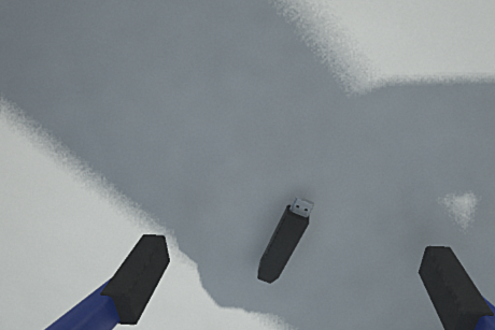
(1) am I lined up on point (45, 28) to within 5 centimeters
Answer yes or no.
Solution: no
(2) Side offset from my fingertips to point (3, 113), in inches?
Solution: 4.6 inches to the left
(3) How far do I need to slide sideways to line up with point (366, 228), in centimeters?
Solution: 3.1 centimeters to the right
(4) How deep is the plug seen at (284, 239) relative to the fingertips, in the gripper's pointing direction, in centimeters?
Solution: 0.5 centimeters
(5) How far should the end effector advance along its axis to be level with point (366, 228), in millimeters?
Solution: 12 millimeters
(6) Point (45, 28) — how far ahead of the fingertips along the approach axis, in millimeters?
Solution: 16 millimeters
